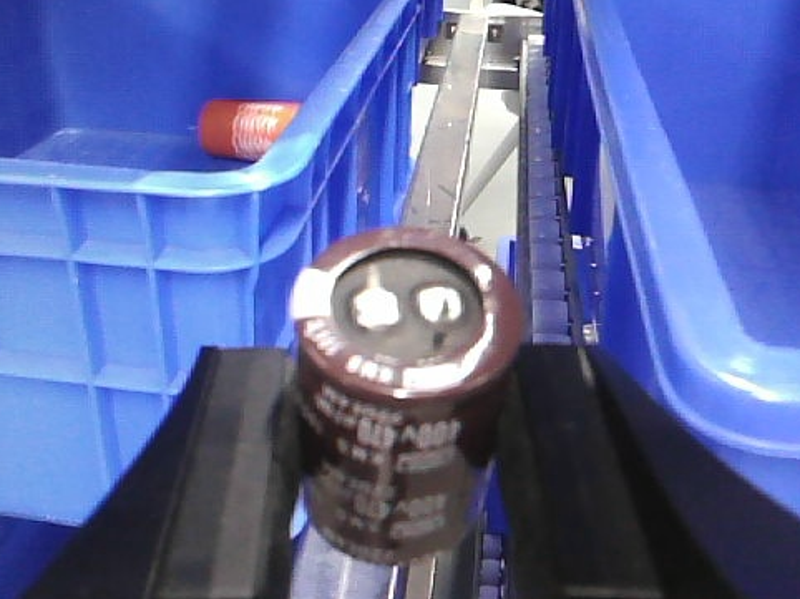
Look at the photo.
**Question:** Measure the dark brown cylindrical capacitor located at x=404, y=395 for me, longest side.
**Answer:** About 1.7 inches, I think.

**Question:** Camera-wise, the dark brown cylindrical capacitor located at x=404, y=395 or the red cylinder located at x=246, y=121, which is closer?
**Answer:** Closer: the dark brown cylindrical capacitor

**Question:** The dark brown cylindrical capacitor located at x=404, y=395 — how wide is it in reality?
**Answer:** 0.9 inches or so.

